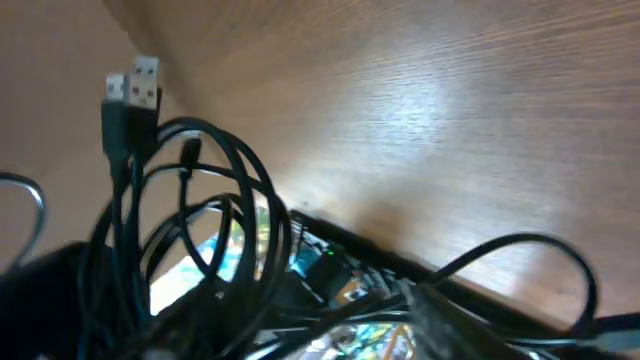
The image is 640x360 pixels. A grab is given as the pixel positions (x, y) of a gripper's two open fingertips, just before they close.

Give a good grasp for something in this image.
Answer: [[458, 238], [487, 264]]

